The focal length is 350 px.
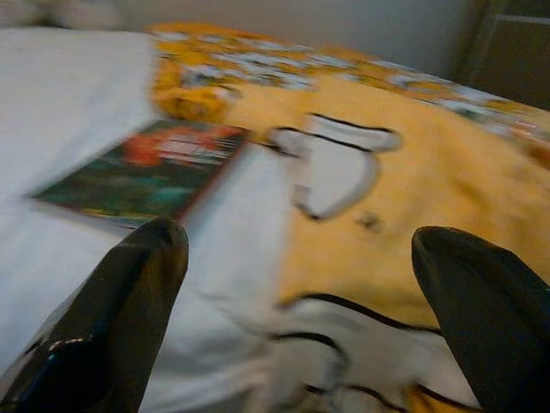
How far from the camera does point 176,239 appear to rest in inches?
3.75

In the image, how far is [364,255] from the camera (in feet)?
0.99

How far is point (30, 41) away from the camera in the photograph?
853mm

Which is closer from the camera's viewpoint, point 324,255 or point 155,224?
point 155,224

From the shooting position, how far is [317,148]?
39.6 centimetres

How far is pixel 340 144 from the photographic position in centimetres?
39.6

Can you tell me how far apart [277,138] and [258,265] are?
0.20 metres

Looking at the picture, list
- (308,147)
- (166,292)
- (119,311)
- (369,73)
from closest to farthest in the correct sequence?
(119,311) → (166,292) → (308,147) → (369,73)

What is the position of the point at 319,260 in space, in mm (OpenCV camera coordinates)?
(37, 46, 296)

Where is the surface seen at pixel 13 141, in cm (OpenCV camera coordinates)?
(-30.8, -7.6, 40.5)

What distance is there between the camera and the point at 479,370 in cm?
7.5

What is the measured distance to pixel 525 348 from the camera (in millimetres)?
63

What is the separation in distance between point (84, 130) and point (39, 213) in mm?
188

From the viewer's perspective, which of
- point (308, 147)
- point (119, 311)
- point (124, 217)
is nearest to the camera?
point (119, 311)

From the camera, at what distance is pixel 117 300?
2.44 inches

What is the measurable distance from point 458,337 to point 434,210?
274mm

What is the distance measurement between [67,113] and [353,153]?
0.41m

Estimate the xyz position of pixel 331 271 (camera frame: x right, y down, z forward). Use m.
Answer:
(0.046, 0.055, 0.291)

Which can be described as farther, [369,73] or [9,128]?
[369,73]

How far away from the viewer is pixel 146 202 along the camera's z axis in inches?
12.44

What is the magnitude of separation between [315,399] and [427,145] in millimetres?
275

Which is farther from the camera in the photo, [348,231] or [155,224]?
[348,231]

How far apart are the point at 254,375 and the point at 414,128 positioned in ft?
1.01
